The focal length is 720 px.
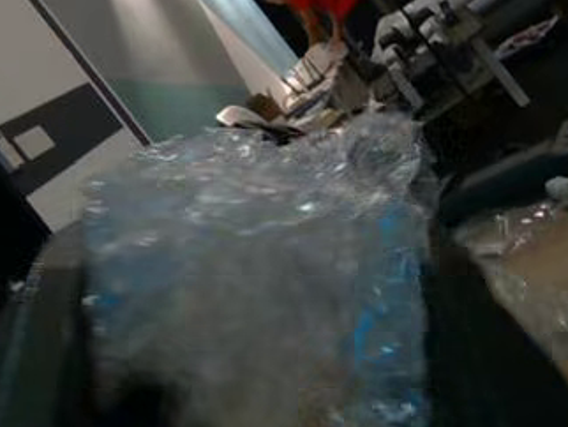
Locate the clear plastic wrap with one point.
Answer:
(239, 276)

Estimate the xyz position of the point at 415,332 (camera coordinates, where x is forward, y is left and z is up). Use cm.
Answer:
(7.7, -1.3, -1.2)

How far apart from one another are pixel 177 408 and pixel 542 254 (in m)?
0.562

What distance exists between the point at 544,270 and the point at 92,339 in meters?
0.553

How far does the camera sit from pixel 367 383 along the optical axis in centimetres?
7.7

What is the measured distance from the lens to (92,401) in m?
0.070

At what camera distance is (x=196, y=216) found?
0.084m

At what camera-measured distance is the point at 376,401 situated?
77 millimetres

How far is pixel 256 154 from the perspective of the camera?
0.319 ft

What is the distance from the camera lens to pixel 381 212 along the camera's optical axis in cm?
8.5

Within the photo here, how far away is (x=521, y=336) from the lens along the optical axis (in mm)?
75

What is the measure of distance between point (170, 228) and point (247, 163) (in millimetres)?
17

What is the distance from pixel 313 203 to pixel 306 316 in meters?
0.014

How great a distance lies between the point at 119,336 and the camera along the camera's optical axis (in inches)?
3.01

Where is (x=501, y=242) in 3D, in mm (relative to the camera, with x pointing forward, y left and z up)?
(650, -182, -23)
